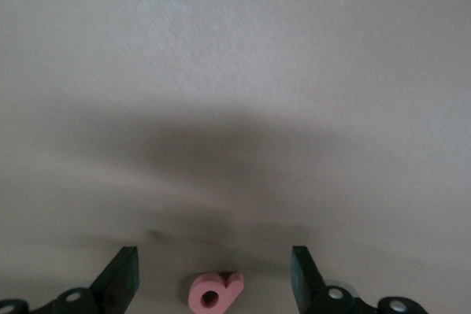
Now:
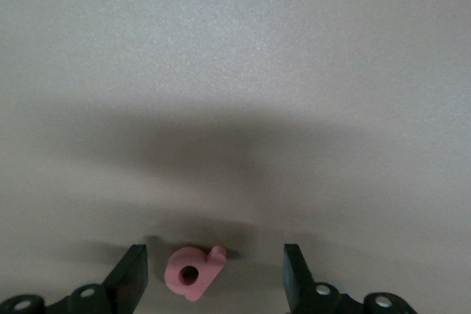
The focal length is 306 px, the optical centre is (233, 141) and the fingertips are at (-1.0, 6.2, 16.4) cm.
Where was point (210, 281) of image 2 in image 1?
[229, 303]
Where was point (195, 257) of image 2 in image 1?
[216, 283]
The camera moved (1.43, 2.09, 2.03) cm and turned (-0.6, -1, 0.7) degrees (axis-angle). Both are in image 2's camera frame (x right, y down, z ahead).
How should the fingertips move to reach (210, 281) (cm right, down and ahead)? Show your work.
Same point in image 1: (229, 303)
Lens distortion: small
With the camera's turn undone = (229, 303) rotated by (0.6, 1, -0.7) degrees = (236, 299)
Shift in x = 236 - 210 = 26 px
Pixels from centre = 236 - 233 = 3 px
Depth = (focal length * move right - pixels from centre * move ahead) / shift = (306 * 1.43 - 3 * 2.03) / 26 = (437.58 - 6.09) / 26 = 431.49 / 26 = 16.6 cm
Right of the camera = (x - centre x) * depth / focal length = (210 - 233) * 16.6 / 306 = -1.2 cm
Down from the camera = (y - centre y) * depth / focal length = (281 - 141) * 16.6 / 306 = 7.6 cm
From the fingertips = (right, down, depth) - fingertips = (-1.2, 7.6, 16.6) - (-1.0, 6.2, 16.4) = (-0.2, 1.4, 0.2) cm
Between the fingers? maybe
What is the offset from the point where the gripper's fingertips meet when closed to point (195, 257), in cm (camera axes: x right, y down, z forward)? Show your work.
Same point in image 1: (216, 283)
Lens distortion: small
With the camera's turn undone = (216, 283) rotated by (0.6, 1, -0.7) degrees = (223, 279)
Shift in x = 223 - 195 = 28 px
Pixels from centre = 223 - 233 = -10 px
Depth = (focal length * move right - pixels from centre * move ahead) / shift = (306 * 1.43 - (-10) * 2.03) / 28 = (437.58 - (-20.3)) / 28 = 457.88 / 28 = 16.4 cm
Right of the camera = (x - centre x) * depth / focal length = (195 - 233) * 16.4 / 306 = -2.0 cm
Down from the camera = (y - centre y) * depth / focal length = (257 - 141) * 16.4 / 306 = 6.2 cm
From the fingertips = (right, down, depth) - fingertips = (-2.0, 6.2, 16.4) - (-1.0, 6.2, 16.4) = (-1.0, 0.0, 0.0) cm
Between the fingers? yes
